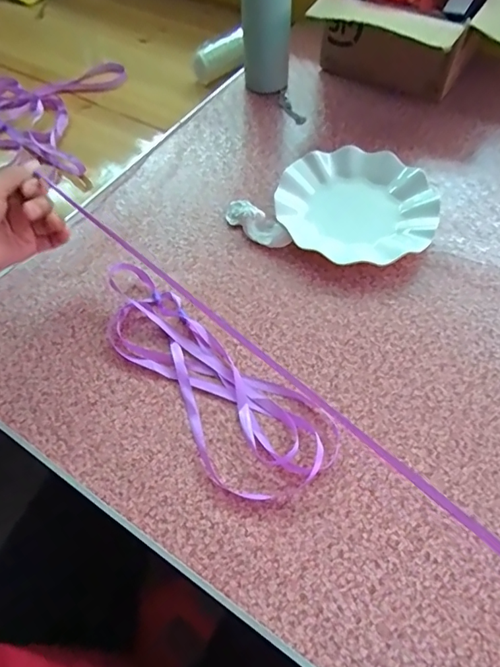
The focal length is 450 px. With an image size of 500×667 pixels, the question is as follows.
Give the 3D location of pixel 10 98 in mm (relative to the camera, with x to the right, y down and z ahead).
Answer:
(-380, -373, 707)

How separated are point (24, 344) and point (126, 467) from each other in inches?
7.05

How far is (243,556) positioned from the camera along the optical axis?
0.347 m

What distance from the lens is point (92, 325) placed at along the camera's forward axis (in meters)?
0.464

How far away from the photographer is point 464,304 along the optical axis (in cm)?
46.5

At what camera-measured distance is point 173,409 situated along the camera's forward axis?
41.3 centimetres

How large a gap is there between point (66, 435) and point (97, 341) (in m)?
0.099

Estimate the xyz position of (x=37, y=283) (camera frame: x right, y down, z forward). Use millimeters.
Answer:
(-235, -55, 494)

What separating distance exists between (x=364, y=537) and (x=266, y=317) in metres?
0.222

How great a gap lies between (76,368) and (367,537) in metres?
0.306

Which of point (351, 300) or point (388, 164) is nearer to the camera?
point (351, 300)

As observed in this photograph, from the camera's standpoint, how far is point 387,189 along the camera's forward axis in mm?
542

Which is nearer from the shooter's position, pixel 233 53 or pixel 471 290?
pixel 471 290

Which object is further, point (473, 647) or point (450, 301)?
point (450, 301)

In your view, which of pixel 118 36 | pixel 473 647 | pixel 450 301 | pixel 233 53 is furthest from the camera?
pixel 118 36

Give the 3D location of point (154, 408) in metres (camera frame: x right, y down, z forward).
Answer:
(-0.089, 0.069, 0.413)

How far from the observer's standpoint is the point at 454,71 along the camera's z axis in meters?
0.606

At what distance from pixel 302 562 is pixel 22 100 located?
2.513ft

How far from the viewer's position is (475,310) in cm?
46.1

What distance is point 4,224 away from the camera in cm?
41.5

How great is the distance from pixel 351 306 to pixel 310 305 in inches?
1.70

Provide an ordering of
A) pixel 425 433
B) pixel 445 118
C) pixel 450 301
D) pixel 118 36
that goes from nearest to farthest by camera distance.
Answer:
pixel 425 433, pixel 450 301, pixel 445 118, pixel 118 36

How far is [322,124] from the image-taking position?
2.041 feet
